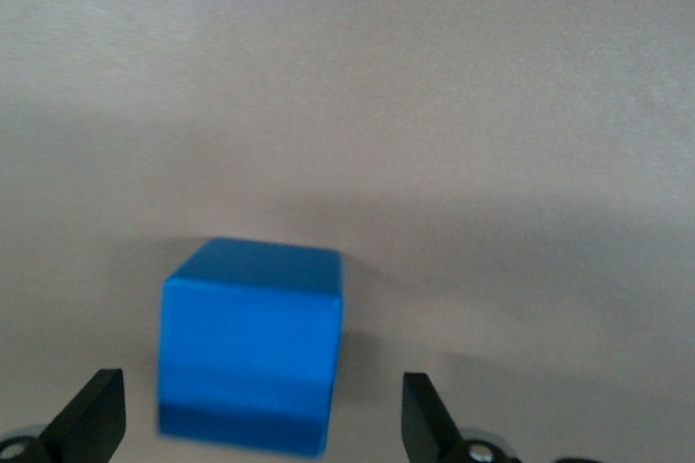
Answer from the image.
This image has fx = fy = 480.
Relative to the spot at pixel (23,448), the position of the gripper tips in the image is higher.
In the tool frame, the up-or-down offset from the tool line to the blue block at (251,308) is 3.7 centimeters up.
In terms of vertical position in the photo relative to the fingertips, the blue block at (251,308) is further up.
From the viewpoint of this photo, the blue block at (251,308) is 13.0 centimeters away.
